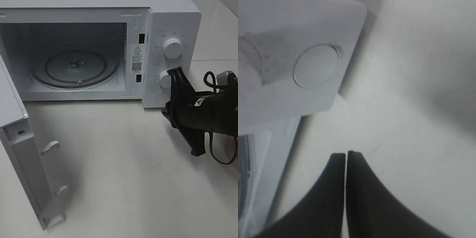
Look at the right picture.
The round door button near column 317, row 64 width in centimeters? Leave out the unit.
3.5

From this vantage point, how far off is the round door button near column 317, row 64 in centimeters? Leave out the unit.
17.3

